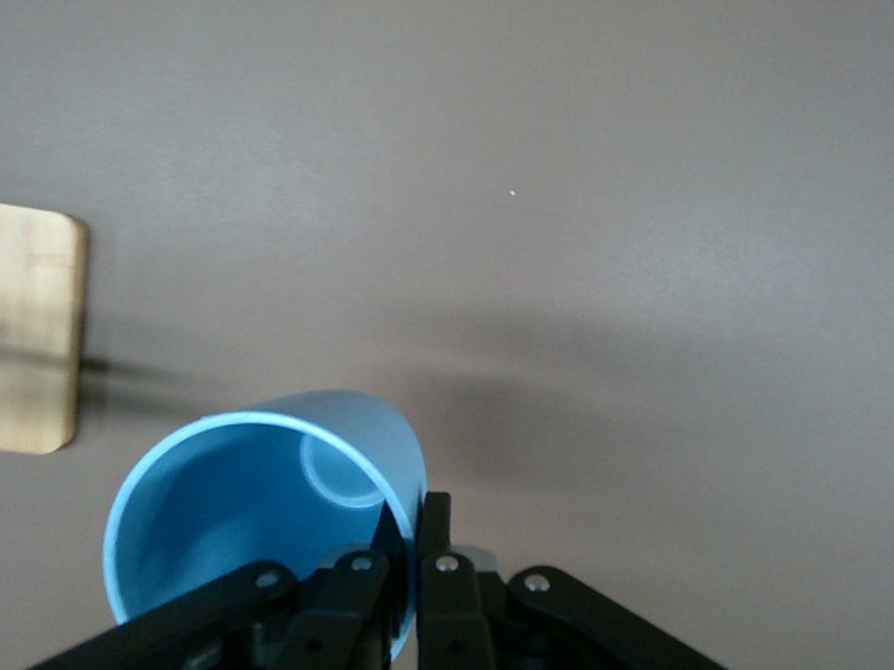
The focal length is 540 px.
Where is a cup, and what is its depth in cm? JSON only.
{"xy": [238, 510], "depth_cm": 17.9}
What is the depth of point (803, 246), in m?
0.405
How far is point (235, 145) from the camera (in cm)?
34.7
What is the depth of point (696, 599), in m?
0.446
